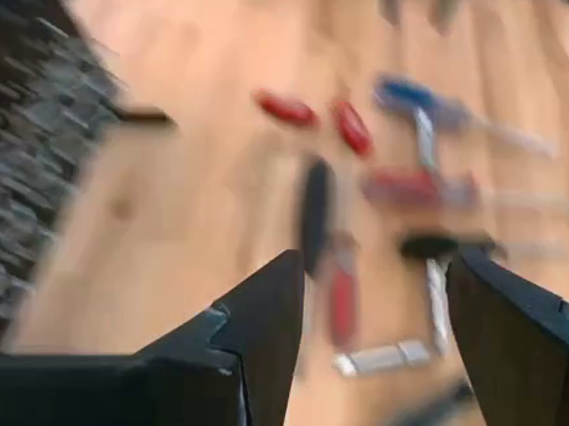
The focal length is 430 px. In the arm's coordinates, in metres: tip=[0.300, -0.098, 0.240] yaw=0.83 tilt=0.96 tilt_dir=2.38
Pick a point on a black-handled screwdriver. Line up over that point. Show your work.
Black-handled screwdriver: at (316, 211)
Where the gripper would land: (340, 414)
Gap right in the picture ≈ -0.021 m
Gap up in the picture ≈ 0.159 m
Picture right, in the arm's axes = (cos(yaw), sin(yaw)) = (cos(0.83), sin(0.83)) = (0.675, 0.738)
Picture up, in the arm's axes = (-sin(yaw), cos(yaw)) = (-0.738, 0.675)
Move = gap right × picture right + gap up × picture up = -0.021 × (0.675, 0.738) + 0.159 × (-0.738, 0.675) = (-0.132, 0.092) m
Target = tip + move = (0.300, -0.098) + (-0.132, 0.092) = (0.168, -0.006) m
Distance to move = √((-0.132)² + 0.092²) = 0.161 m
Lined up already (within 0.02 m)? 0.161 ≥ 0.02, so no
